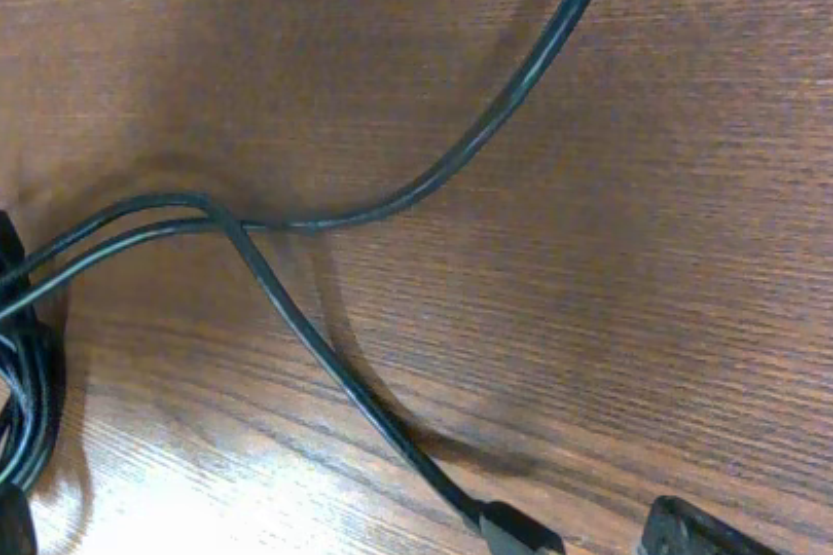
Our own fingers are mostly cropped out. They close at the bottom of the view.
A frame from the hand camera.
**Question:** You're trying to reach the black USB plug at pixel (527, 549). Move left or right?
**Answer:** right

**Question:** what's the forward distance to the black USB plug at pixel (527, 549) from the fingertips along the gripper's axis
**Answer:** 4.2 cm

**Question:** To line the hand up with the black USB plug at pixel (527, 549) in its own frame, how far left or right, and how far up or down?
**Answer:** 4.2 cm right, then 4.5 cm down

